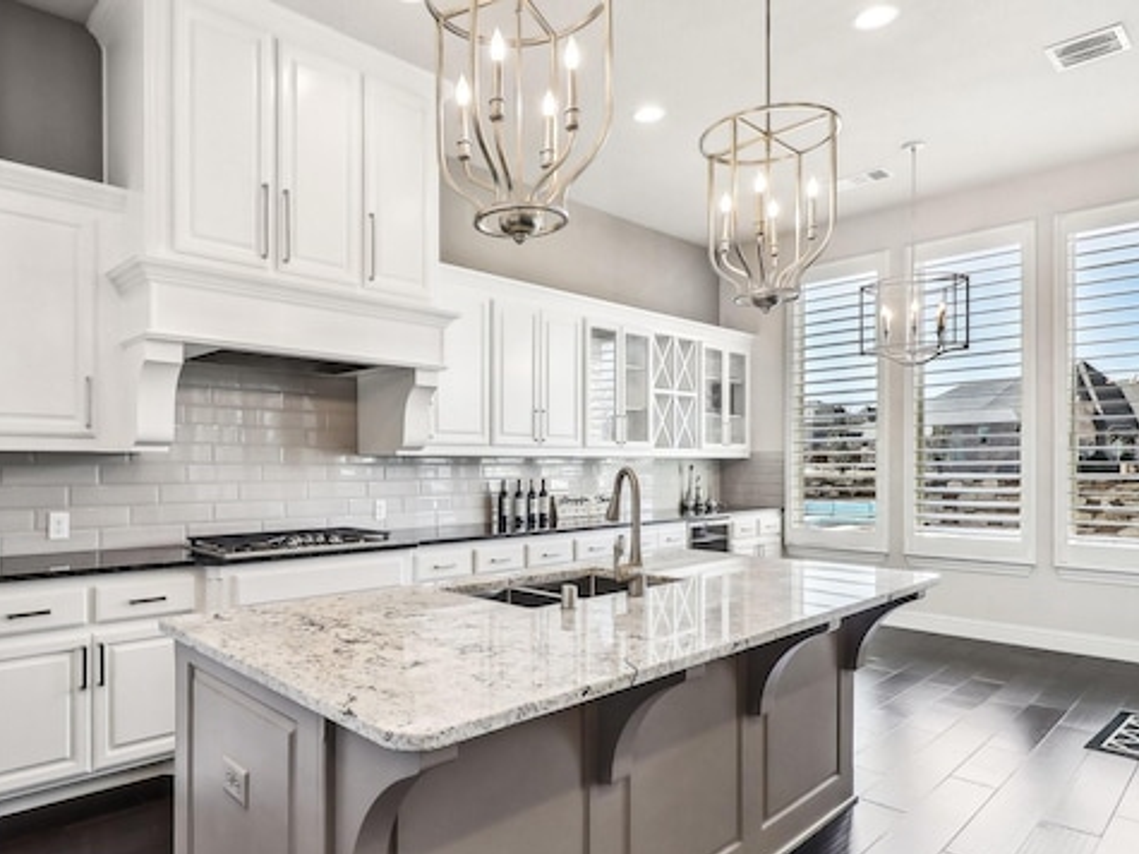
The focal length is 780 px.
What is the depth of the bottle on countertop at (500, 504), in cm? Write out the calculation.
Opposite edges: (500, 479), (500, 534)
Physical size ~ 34.5 cm
Apparent size = 534 - 479 = 55 px
Distance from the camera = focal length * physical size / apparent size = 780 * 34.5 / 55 = 489.3 cm
